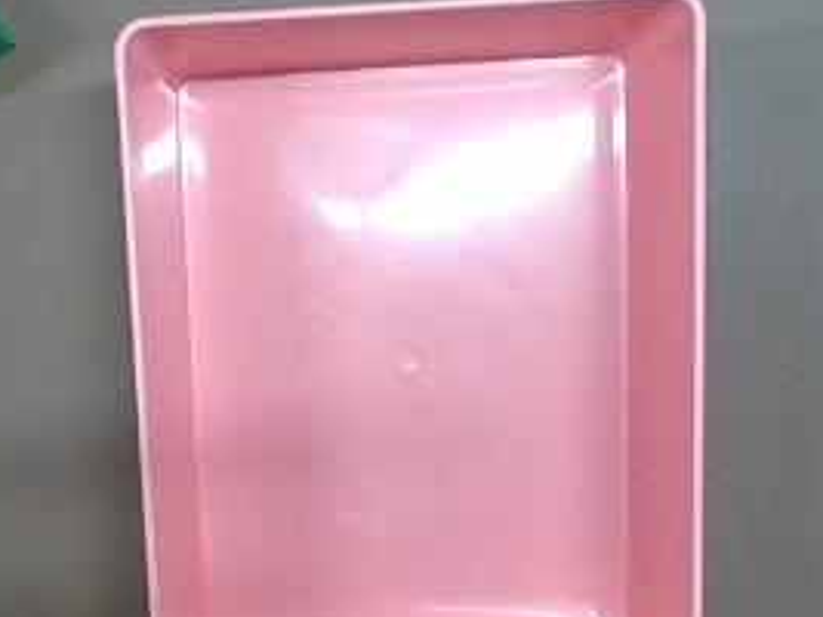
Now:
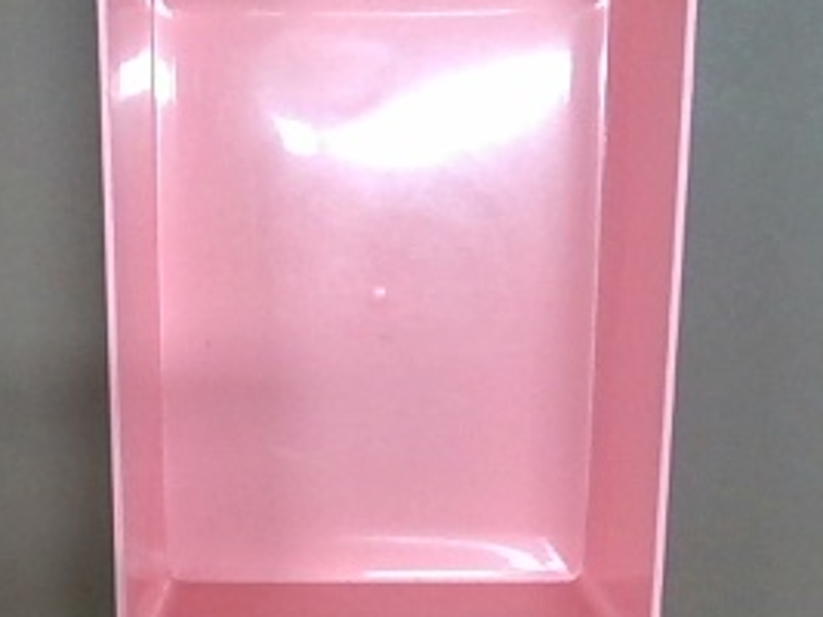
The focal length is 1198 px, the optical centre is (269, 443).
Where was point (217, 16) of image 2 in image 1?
[240, 106]
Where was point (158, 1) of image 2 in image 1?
[182, 93]
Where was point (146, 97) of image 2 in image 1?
[171, 186]
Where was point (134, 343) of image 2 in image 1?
[166, 425]
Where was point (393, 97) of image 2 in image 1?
[414, 174]
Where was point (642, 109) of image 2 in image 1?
[660, 177]
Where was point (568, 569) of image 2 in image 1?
out of view
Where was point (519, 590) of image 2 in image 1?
out of view
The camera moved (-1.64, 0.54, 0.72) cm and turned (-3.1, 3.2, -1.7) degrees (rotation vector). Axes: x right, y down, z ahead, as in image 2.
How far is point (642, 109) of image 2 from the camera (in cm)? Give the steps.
Match in image 1: (660, 177)
Lens distortion: small
Without the rotation = (660, 177) rotated by (3.1, -3.2, 1.7) degrees = (600, 124)
Parallax in x = 600 - 642 = -42 px
Pixels from centre = 600 - 269 = 331 px
Depth = (focal length · move right - pixels from centre · move ahead) / parallax = (1198 · (-1.64) - 331 · 0.72) / (-42) = (-1964.72 - 238.32) / (-42) = -2203.04 / (-42) = 52.5 cm
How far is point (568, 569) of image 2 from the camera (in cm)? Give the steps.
Match in image 1: out of view, so can't triangulate
Estimated depth ≈ 62.6 cm
